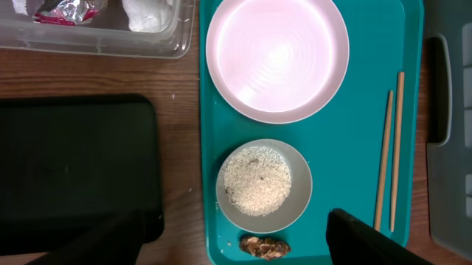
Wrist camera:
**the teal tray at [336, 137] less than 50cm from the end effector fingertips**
Yes.

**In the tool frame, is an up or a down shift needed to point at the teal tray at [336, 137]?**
Down.

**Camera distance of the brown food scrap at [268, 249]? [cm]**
33.1cm.

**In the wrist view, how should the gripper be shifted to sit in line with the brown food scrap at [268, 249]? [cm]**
Right: 4.4cm, then down: 21.8cm.

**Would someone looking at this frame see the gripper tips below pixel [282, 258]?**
No.

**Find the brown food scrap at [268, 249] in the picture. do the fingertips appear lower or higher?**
Higher.

